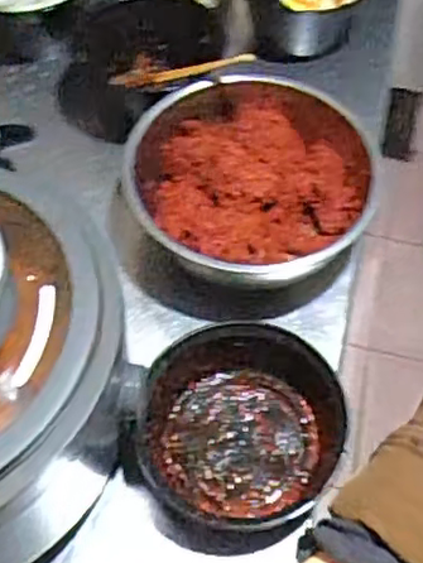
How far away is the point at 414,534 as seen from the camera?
354mm

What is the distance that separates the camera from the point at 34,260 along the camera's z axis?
0.552 meters

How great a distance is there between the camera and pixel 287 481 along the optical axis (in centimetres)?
64.4

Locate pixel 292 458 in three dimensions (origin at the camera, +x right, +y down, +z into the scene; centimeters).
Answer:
(6.8, 14.6, 65.4)

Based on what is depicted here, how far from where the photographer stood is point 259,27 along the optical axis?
1073mm

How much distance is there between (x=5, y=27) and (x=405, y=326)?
1.285 m

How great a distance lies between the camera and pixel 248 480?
649mm

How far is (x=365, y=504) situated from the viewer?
36.7 cm

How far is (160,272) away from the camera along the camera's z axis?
77.2cm

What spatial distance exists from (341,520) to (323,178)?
18.45 inches

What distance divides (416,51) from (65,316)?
124.2cm

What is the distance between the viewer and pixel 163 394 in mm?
685

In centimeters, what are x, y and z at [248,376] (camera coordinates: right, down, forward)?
(3.3, 8.4, 69.4)

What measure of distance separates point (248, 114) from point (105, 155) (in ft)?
0.550

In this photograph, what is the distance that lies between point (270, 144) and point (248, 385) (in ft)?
0.841

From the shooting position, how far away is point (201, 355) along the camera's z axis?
0.686 m

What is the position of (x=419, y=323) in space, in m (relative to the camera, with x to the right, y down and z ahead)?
(0.511, 0.102, 1.876)

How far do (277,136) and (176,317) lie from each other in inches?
8.67
